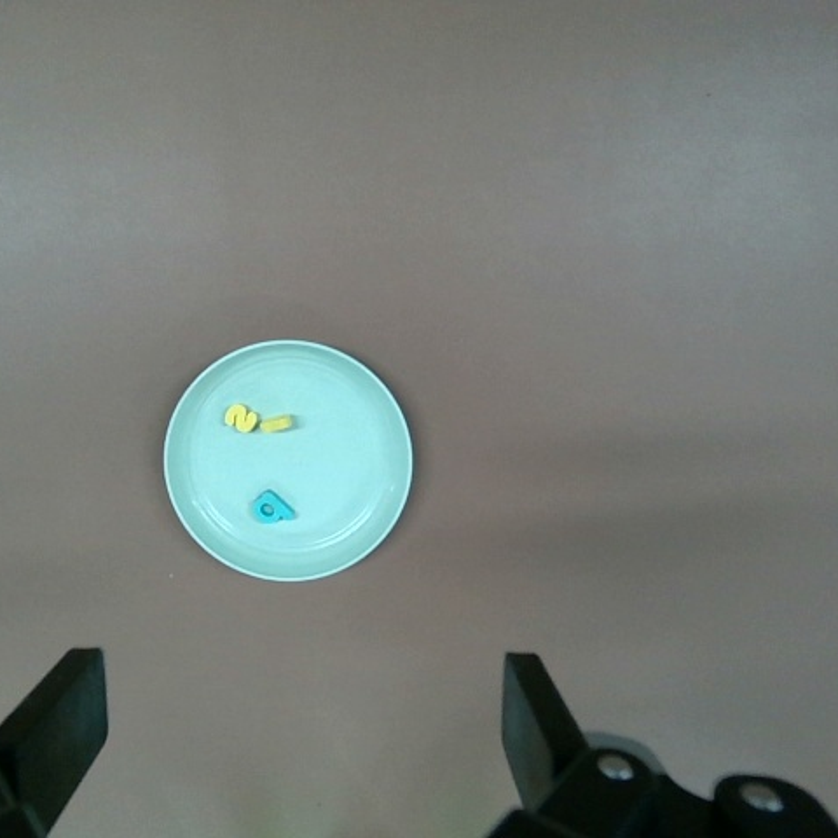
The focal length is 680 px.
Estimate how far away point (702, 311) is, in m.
0.548
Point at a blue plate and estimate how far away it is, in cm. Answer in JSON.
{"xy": [341, 467], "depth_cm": 56.3}
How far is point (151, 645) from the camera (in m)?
0.597
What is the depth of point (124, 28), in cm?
50.4
